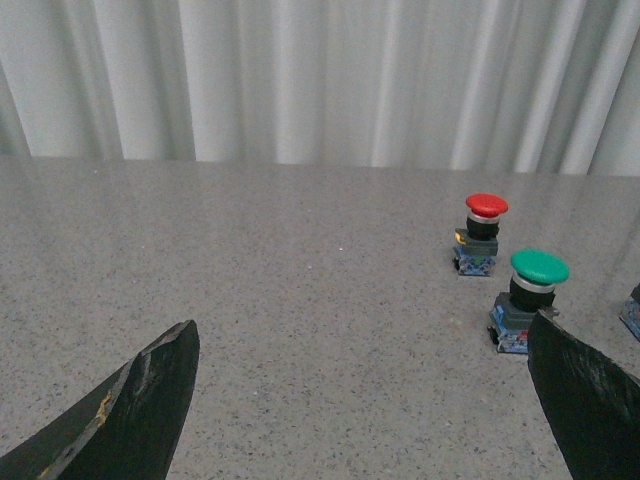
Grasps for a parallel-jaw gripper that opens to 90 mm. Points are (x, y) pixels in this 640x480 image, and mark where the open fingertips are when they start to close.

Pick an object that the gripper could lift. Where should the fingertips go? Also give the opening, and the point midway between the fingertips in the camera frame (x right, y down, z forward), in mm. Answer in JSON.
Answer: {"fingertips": [[487, 282], [573, 311]], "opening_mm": 60, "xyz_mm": [153, 37, 292]}

